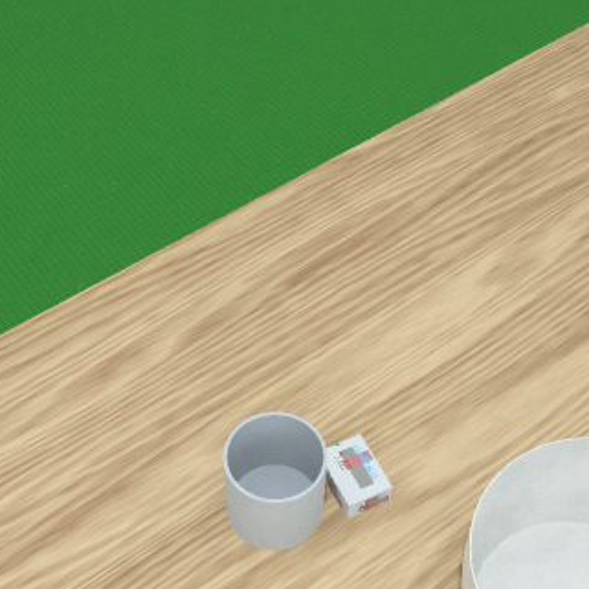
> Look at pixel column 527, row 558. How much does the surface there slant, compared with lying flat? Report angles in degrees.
0
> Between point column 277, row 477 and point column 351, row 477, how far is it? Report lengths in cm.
8
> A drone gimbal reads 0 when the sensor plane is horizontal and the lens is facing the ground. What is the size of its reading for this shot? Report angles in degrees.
39
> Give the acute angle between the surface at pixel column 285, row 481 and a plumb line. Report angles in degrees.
90
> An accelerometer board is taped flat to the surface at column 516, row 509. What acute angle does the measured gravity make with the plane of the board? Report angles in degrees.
13
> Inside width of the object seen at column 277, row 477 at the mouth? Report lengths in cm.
9
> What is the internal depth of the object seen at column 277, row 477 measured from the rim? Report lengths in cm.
10
